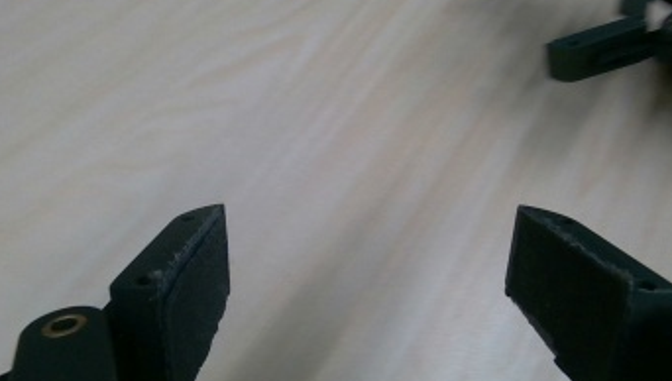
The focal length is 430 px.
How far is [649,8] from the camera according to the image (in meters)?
0.287

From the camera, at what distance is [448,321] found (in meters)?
0.178

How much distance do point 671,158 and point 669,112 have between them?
3.6 centimetres

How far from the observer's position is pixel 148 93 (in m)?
0.205

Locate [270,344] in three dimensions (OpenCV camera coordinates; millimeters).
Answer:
(-25, 59, 161)

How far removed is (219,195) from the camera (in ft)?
0.613

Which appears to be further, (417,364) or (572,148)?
(572,148)

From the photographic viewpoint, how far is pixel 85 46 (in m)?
0.211

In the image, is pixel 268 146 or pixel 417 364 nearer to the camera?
pixel 417 364

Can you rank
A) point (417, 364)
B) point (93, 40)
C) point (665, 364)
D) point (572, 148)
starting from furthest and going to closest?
point (572, 148), point (93, 40), point (417, 364), point (665, 364)

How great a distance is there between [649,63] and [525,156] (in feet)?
0.438

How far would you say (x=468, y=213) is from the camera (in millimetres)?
204

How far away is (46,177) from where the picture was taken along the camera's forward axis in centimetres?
17.7

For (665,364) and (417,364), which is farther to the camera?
(417,364)

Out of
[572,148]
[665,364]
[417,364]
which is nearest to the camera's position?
[665,364]

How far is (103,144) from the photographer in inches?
7.41

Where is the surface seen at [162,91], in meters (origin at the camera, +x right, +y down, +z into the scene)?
(-0.084, -0.048, 0.207)

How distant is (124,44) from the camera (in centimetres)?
21.6

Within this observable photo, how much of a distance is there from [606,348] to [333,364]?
111mm

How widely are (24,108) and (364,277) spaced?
0.168 meters

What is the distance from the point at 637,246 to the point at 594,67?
0.091 meters

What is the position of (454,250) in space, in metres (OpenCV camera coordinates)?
(0.054, 0.027, 0.194)

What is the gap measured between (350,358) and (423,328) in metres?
0.033
